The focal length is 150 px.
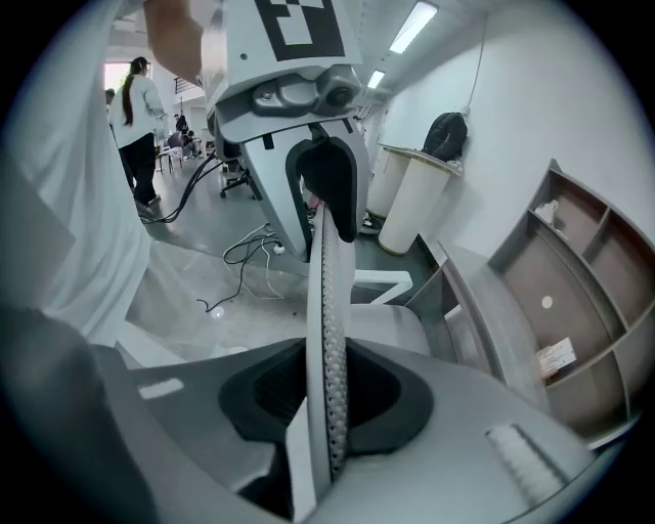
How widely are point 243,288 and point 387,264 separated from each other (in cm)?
105.7

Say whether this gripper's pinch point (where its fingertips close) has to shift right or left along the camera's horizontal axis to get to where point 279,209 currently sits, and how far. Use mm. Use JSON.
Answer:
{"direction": "left", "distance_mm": 25}

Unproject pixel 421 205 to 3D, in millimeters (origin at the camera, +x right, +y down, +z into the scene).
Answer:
(639, -387, 925)

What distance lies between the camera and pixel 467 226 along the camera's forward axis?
33.43 inches

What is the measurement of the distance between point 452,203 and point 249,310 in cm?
172.5

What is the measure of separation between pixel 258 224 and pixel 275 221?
119.4 cm

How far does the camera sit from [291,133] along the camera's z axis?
0.084m

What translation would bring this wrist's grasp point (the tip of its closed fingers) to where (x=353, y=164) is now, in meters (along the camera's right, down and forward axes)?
(0.030, -0.137, 0.012)

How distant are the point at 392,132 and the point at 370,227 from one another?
111.59 inches

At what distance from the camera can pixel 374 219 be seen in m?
1.329

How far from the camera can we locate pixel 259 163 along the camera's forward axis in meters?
0.082

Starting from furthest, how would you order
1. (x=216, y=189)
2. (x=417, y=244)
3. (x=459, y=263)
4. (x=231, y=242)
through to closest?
(x=216, y=189) → (x=417, y=244) → (x=231, y=242) → (x=459, y=263)

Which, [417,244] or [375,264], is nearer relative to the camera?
[375,264]

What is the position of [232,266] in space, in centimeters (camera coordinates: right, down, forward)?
(-57.4, 2.8, 85.6)

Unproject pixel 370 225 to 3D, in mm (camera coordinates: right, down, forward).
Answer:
(354, -294, 1208)

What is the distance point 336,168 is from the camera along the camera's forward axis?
13.1cm

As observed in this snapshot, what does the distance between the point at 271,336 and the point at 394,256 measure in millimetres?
1060

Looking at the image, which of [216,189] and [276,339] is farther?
[216,189]

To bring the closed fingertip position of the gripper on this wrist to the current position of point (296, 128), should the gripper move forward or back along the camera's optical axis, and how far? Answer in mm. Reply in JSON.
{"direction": "back", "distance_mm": 22}

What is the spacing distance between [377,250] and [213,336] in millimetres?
1297

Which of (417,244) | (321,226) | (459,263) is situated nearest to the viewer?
(321,226)

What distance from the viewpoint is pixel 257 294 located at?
102.7 cm

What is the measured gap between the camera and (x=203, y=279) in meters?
1.012

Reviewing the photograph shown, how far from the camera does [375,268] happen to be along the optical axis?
3.415 feet

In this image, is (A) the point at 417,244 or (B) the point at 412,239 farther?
(A) the point at 417,244

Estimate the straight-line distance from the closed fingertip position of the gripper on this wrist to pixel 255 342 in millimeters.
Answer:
919

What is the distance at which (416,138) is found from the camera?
5.210ft
